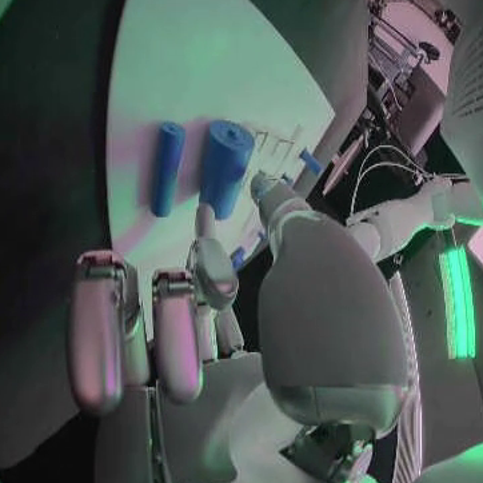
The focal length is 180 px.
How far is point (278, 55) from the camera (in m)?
0.108
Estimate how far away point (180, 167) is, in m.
0.118
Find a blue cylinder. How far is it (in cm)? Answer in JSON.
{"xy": [228, 148], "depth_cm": 10.4}
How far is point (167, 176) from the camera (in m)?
0.094
